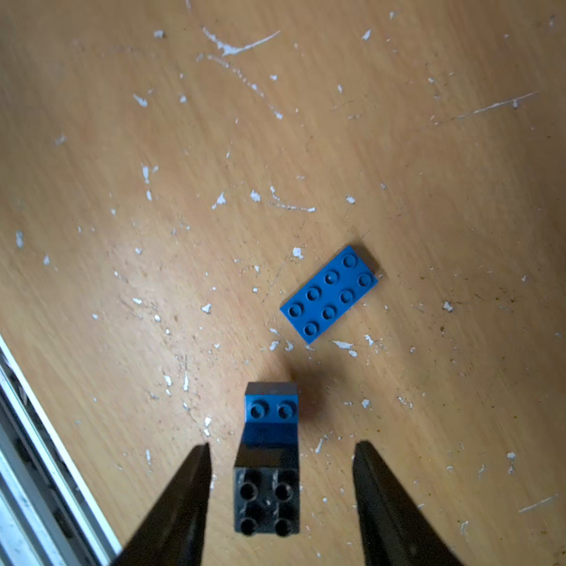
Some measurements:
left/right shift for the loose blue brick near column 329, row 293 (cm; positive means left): -3.7
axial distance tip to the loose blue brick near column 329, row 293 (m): 0.127
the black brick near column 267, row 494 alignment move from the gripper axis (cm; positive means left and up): [0.4, -5.7]
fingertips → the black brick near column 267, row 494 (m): 0.063
